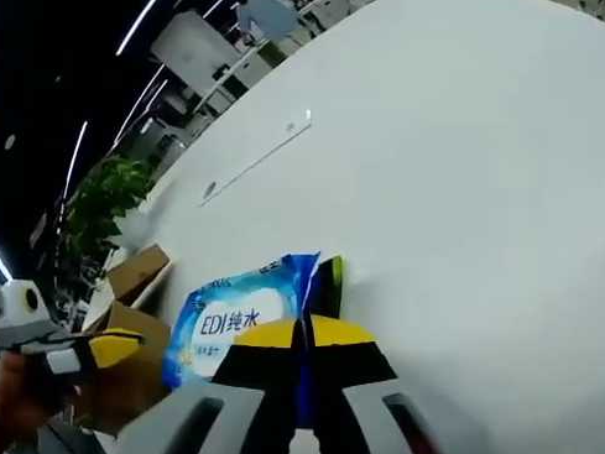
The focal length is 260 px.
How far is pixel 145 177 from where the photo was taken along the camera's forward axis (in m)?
0.735

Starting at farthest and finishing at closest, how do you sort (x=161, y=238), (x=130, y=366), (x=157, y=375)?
1. (x=161, y=238)
2. (x=157, y=375)
3. (x=130, y=366)

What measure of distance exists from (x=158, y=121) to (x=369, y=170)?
6.172 meters

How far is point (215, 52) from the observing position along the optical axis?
405.8 centimetres

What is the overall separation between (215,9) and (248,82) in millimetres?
3143

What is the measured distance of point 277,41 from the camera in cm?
210.5

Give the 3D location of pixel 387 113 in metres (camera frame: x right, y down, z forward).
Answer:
(0.095, -0.125, 0.259)

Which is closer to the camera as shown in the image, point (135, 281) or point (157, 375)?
point (157, 375)

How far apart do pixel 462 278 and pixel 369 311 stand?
0.208ft

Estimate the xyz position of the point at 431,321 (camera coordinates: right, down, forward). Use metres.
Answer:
(0.074, 0.056, 0.132)

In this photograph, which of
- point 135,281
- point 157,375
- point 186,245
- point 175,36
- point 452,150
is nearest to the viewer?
point 452,150

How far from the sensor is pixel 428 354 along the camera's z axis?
12.2 centimetres

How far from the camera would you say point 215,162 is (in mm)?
593

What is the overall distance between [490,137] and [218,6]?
6.031 m

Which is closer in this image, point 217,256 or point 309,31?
point 217,256

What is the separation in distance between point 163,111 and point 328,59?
18.970 feet

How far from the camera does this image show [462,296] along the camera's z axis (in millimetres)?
127

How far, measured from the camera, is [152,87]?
14.624 ft

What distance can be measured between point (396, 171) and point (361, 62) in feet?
0.947

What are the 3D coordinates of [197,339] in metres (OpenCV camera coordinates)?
(-0.091, 0.100, 0.201)

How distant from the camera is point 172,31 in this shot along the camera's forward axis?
3.565 metres

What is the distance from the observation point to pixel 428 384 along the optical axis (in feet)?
0.368

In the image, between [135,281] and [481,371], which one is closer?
[481,371]
